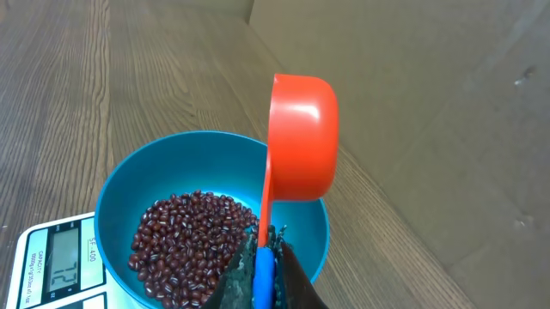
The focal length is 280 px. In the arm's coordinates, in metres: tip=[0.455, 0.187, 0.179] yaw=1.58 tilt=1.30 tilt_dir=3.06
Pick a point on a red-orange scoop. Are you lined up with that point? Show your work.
Red-orange scoop: pixel (300, 136)
Going straight down, the gripper lands: below the image
Offset right in the image ≈ 0.003 m
Offset up in the image ≈ 0.041 m
Image right, in the arm's axes = (cos(yaw), sin(yaw)) = (cos(1.58), sin(1.58)) = (-0.009, 1.000)
Image up, in the arm's axes = (-sin(yaw), cos(yaw)) = (-1.000, -0.009)
Move = offset right × image right + offset up × image up = 0.003 × (-0.009, 1.000) + 0.041 × (-1.000, -0.009) = (-0.041, 0.003) m
Goal = tip + move = (0.455, 0.187) + (-0.041, 0.003) = (0.414, 0.190) m
Length of the move = √((-0.041)² + 0.003²) = 0.041 m
Lined up (within 0.02 m)? 0.041 ≥ 0.02, so no
